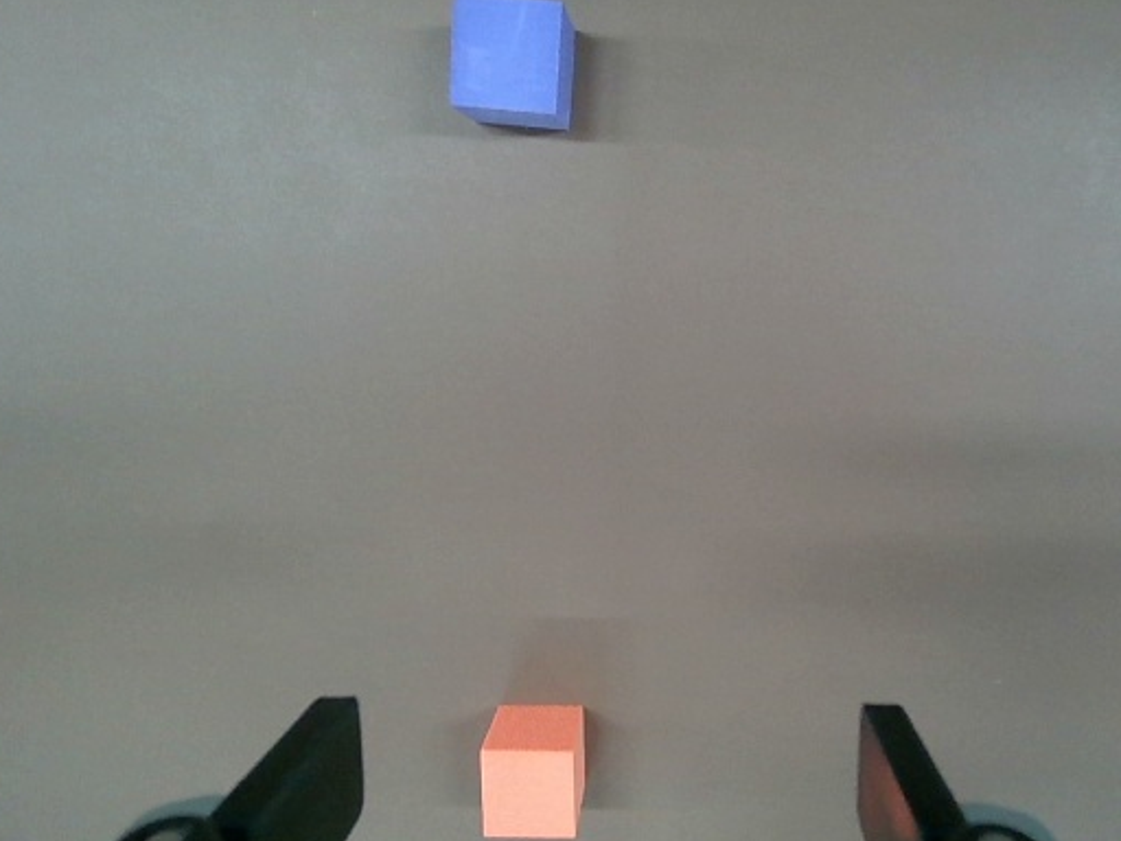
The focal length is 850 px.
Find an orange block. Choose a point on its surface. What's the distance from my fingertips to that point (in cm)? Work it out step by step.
Where the fingertips would meet: pixel (617, 719), depth ≈ 16.4 cm
Orange block: pixel (530, 769), depth ≈ 54.5 cm
Ahead = object depth − fingertip depth = 54.5 − 16.4 = 38.1 cm
Right of the fingertips ≈ -8.1 cm
Down from the fingertips ≈ 17.2 cm
Distance = √(ahead² + right² + down²) = √(38.1² + (-8.1)² + 17.2²) = 42.6 cm
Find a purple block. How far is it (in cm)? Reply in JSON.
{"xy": [509, 62], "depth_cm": 47.1}
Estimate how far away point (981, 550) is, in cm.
58.1
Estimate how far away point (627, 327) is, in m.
0.555
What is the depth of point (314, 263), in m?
0.547
